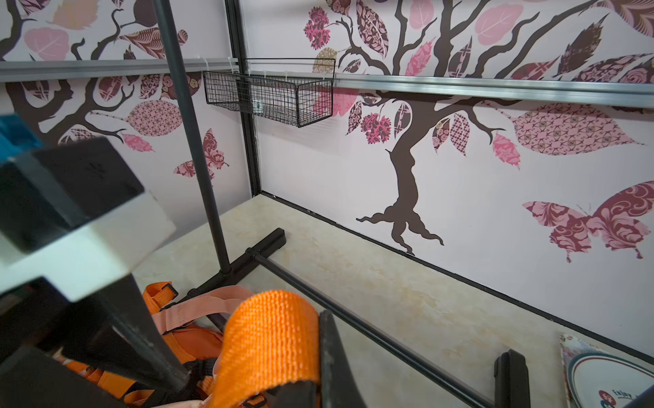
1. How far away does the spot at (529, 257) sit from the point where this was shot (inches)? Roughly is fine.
21
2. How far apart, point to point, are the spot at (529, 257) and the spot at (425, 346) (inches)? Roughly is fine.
13
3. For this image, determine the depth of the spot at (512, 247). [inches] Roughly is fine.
21
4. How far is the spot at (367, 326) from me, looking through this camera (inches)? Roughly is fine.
18
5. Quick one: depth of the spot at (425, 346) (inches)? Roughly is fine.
18
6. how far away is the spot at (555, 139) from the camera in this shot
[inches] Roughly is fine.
17
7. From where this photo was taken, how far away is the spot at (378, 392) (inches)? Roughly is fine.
15
